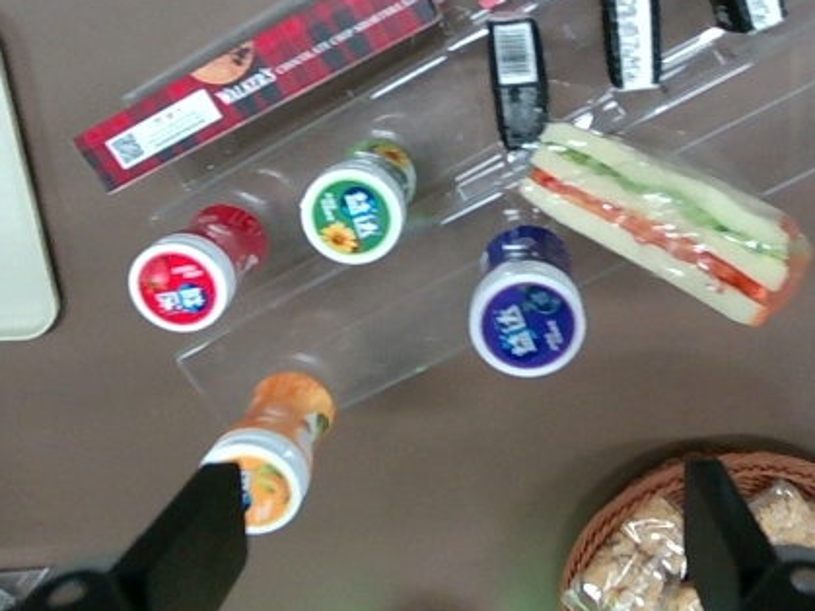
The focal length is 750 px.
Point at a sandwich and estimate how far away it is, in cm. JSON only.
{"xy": [697, 232], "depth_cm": 34.5}
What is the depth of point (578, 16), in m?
0.537
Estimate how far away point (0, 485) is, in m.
0.658
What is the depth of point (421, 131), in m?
0.553
